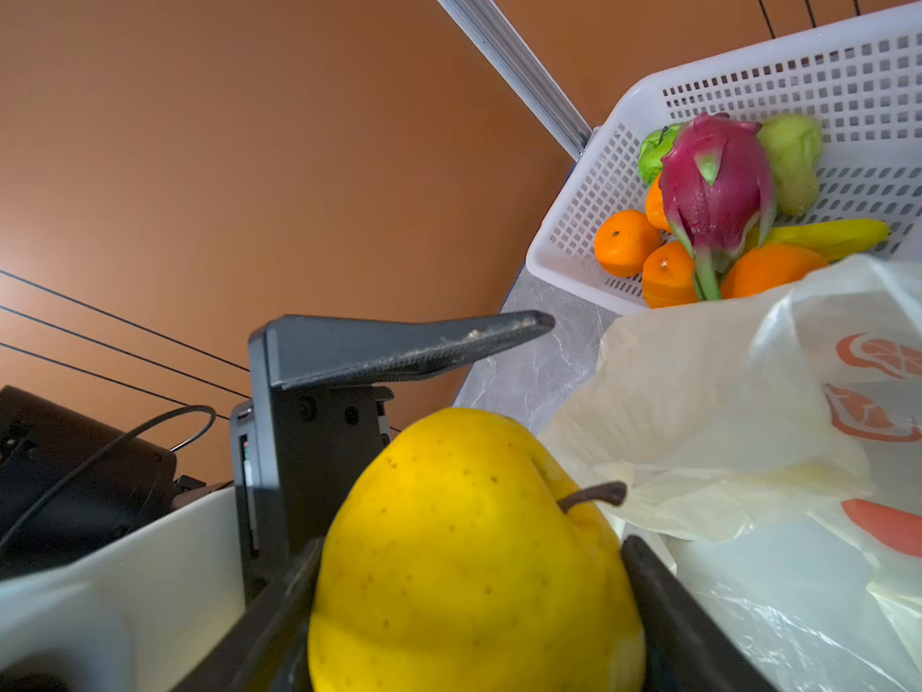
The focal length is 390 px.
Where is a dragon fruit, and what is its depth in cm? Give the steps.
Position in the image: (717, 179)
Edges: (701, 114), (733, 260)
Apparent size = √((733 − 701)² + (260 − 114)²) = 149 px
True size ≈ 12.5 cm
Depth = focal length × true size ÷ apparent size = 390 × 12.5 ÷ 149 = 32.7 cm
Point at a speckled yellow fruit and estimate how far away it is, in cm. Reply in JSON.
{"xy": [475, 592], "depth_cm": 6.7}
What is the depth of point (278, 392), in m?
0.123
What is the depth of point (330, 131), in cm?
56.1
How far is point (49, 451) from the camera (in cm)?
13.0
